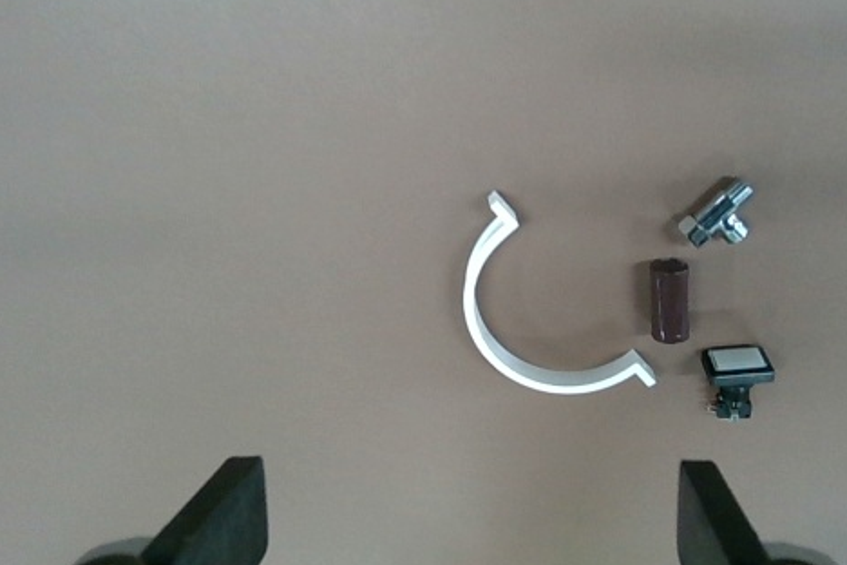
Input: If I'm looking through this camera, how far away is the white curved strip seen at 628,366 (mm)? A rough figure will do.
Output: 563 millimetres.
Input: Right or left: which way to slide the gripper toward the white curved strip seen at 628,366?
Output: Right.
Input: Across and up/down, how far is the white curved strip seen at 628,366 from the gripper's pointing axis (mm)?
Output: 100 millimetres to the right, 79 millimetres down.
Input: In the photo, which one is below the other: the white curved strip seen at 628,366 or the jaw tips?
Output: The jaw tips.
